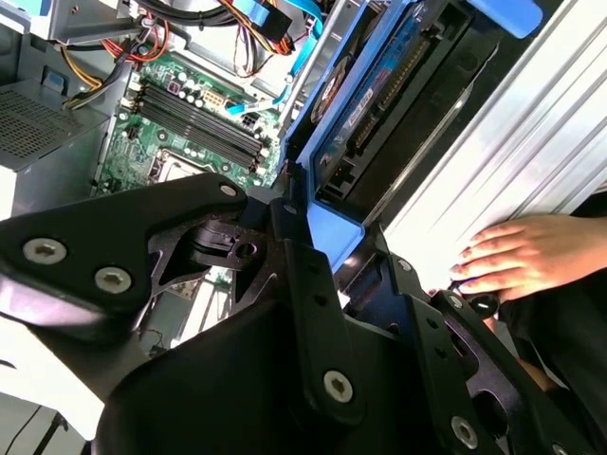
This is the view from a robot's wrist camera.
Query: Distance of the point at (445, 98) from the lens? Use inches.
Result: about 4.8 inches
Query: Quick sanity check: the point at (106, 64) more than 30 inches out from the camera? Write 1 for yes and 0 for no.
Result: 0
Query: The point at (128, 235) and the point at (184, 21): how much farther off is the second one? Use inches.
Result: about 9.0 inches
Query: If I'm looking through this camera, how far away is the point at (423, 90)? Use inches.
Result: about 4.8 inches
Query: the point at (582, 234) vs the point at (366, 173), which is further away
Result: the point at (582, 234)
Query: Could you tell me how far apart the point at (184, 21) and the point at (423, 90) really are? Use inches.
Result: about 10.2 inches
